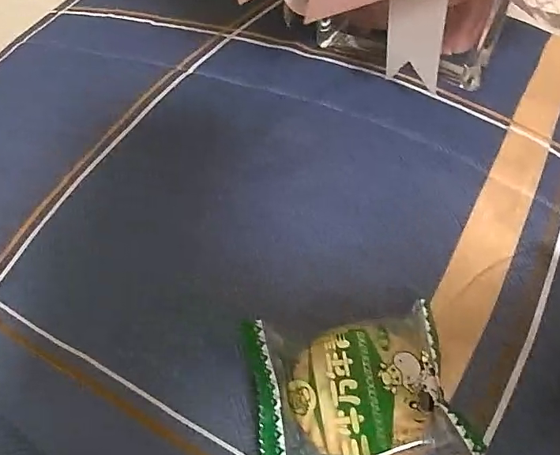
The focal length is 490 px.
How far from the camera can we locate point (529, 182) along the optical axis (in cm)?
23.0

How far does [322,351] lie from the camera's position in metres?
0.161

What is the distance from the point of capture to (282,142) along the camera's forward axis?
25.1 centimetres

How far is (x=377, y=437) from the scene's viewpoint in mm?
143

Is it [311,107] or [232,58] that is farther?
[232,58]

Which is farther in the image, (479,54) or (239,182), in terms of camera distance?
(479,54)

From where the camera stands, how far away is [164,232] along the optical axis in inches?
8.76

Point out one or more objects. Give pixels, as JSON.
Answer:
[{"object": "clear green-edged biscuit packet", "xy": [358, 400]}]

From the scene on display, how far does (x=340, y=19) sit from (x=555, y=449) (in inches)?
10.76

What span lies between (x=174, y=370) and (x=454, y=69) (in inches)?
9.14

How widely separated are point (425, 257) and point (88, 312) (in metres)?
0.150

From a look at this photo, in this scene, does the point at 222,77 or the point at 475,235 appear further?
the point at 222,77

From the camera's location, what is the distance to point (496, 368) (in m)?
0.173

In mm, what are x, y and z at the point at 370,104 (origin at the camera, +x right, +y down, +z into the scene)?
(49, -71, 267)

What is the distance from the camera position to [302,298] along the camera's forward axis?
0.197m

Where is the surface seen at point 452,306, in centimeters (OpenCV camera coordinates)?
(7.1, 3.1, 19.0)

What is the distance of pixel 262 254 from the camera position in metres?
0.211

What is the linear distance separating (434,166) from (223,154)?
0.351ft
